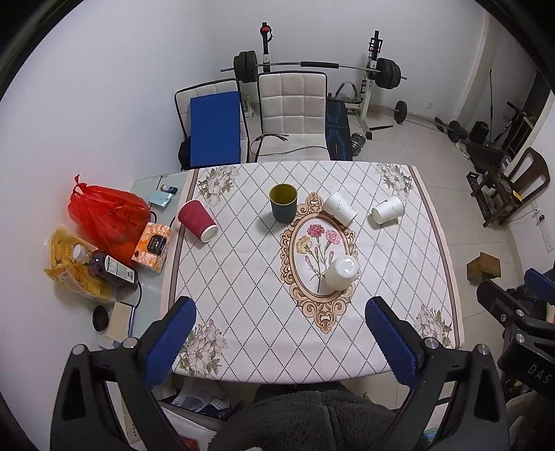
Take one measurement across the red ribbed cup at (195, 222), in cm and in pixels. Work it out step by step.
Actual size ≈ 7.6 cm
Opposite edges: (187, 229), (209, 213)
Size in the image = √((209 - 187)² + (229 - 213)²) = 27 px
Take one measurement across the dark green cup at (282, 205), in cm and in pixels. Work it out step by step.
Actual size ≈ 11.2 cm
Opposite edges: (281, 223), (284, 183)
Size in the image = √((284 - 281)² + (223 - 183)²) = 40 px
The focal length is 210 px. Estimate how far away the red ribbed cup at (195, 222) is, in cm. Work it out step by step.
Depth = focal length × actual size / size in the image = 210 × 7.6 / 27 = 59.1 cm
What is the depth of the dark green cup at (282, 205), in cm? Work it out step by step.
Depth = focal length × actual size / size in the image = 210 × 11.2 / 40 = 58.8 cm
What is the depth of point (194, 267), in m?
0.560
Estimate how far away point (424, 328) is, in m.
0.434
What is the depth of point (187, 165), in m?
1.154
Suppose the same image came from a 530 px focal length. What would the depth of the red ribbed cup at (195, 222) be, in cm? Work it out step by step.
Depth = focal length × actual size / size in the image = 530 × 7.6 / 27 = 149.2 cm
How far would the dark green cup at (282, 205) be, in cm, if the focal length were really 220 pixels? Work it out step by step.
Depth = focal length × actual size / size in the image = 220 × 11.2 / 40 = 61.6 cm
